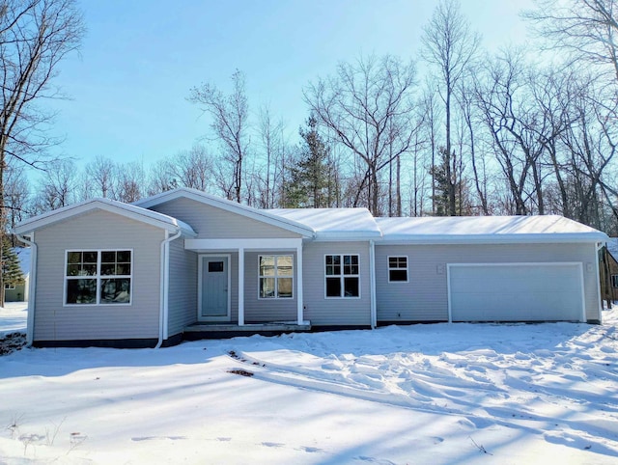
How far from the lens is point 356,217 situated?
47.2 ft

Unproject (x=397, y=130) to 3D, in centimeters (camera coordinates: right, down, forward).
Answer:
(545, -629, 2700)

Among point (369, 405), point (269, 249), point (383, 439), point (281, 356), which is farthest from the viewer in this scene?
point (269, 249)

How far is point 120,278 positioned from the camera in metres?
10.2

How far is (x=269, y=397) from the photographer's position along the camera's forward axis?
19.3ft

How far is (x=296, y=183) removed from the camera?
2744 centimetres

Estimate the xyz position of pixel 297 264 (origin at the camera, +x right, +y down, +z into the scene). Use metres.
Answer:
(-0.30, 0.87, 11.79)

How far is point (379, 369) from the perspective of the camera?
7430mm

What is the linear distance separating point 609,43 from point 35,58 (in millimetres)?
22134

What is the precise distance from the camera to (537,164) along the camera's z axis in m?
25.2

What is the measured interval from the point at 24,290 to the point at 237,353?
2858 centimetres

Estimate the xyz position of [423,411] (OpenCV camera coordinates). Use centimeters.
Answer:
(139, 218, 532)

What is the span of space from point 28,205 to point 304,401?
35.5 meters

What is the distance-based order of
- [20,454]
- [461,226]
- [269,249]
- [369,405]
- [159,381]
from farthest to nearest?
[461,226]
[269,249]
[159,381]
[369,405]
[20,454]

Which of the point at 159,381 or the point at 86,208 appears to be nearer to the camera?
the point at 159,381

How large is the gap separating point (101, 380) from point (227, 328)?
15.6 feet

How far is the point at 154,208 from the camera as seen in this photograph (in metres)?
12.1

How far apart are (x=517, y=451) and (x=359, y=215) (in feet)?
36.0

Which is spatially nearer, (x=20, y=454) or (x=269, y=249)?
(x=20, y=454)

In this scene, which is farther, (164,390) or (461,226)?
(461,226)

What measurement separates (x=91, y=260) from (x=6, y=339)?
164 inches

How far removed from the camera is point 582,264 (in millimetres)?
13594

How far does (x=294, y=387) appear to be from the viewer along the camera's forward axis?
6527 mm
